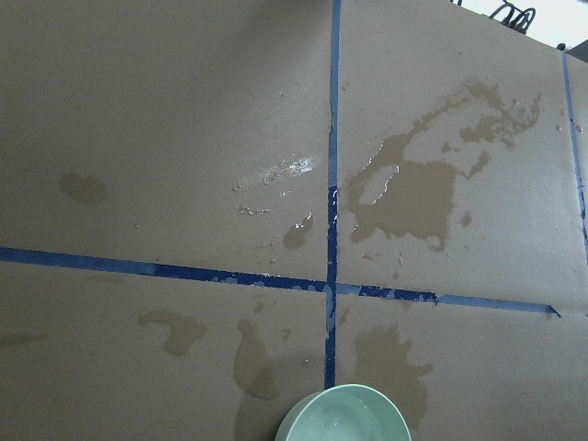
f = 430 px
### Is point x=412, y=23 or is point x=288, y=144 the farther one from the camera? Tell me briefly.
When point x=412, y=23 and point x=288, y=144 are compared by camera distance, the farther is point x=412, y=23.

### Is point x=514, y=261 or is point x=460, y=376 the farther one from the camera? Tell me briefly.
When point x=514, y=261 and point x=460, y=376 are compared by camera distance, the farther is point x=514, y=261.

### Guess how far point x=353, y=353 is from the lens. Measure in centimeters. Tell me briefly.
From where the picture was taken, point x=353, y=353 is about 39.8 cm away.

